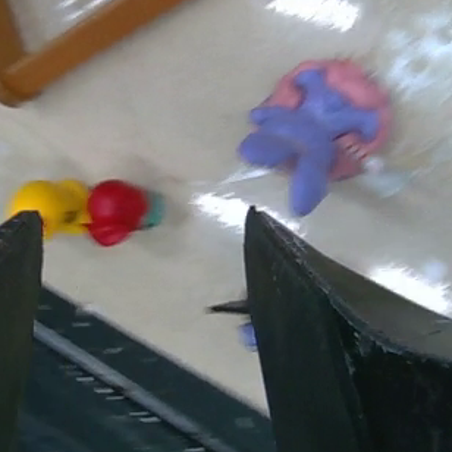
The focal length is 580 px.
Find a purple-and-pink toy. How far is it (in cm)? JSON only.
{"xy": [326, 119], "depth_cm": 26.2}
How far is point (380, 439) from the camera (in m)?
0.063
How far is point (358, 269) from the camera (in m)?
0.287
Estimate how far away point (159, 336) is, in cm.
34.5
